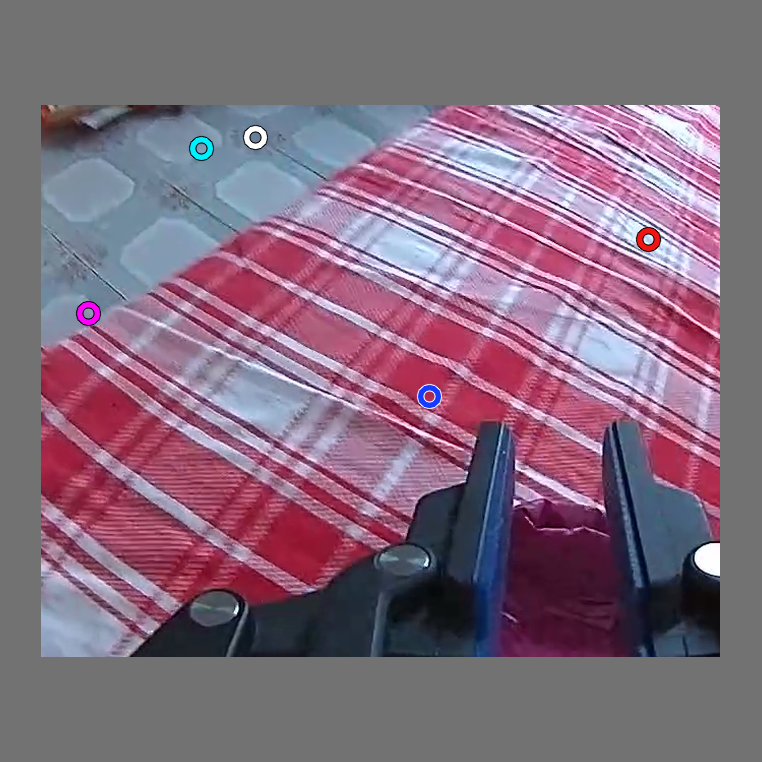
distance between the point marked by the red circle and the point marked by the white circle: 1240 mm
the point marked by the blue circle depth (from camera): 374 mm
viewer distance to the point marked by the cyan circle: 1440 mm
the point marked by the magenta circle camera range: 1098 mm
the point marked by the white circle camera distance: 1522 mm
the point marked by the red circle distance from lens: 542 mm
